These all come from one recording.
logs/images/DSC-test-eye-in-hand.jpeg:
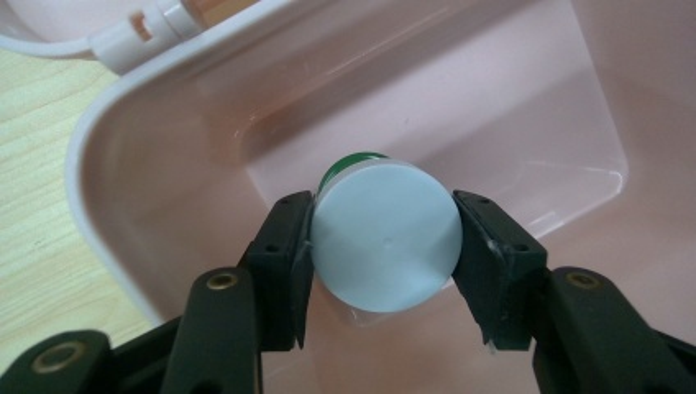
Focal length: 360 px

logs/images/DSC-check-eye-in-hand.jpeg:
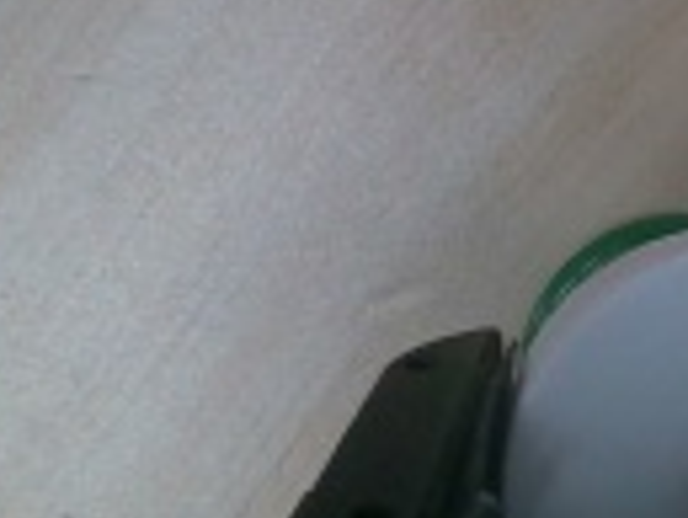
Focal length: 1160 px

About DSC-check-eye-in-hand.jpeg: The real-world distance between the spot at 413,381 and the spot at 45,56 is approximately 2.8 in.
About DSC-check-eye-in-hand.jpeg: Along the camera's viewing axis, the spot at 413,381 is 3.7 in out.
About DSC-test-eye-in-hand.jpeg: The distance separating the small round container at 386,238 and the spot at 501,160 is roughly 5.8 in.
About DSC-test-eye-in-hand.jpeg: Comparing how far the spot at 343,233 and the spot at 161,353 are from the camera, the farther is the spot at 343,233.
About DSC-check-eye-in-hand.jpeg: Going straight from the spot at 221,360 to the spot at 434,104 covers 1.6 in.
